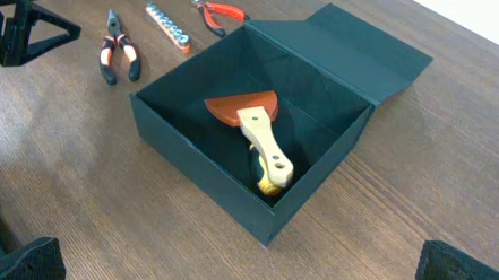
which way to nudge the arm for the container at x=204, y=176, left or right
Tell me briefly. -> The container at x=204, y=176 lies to the gripper's left.
What is the remaining forward travel for the fingers to reach the container at x=204, y=176 (millimetres)? Use a full sentence. -> Projected onto the approach axis, the distance from the fingertips to the container at x=204, y=176 comes to 251 millimetres.
